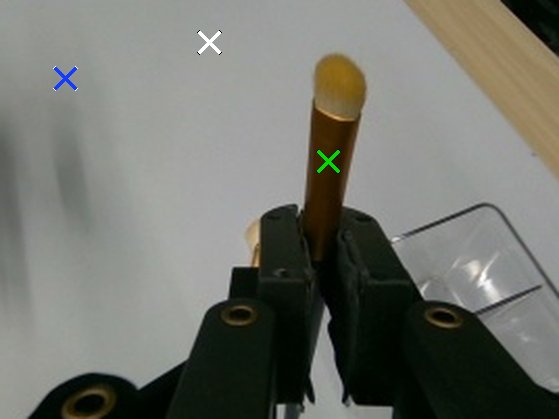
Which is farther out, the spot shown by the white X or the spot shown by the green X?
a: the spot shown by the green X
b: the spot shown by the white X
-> b
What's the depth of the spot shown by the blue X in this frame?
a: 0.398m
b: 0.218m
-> a
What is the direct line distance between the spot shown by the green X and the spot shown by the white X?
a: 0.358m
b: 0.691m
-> a
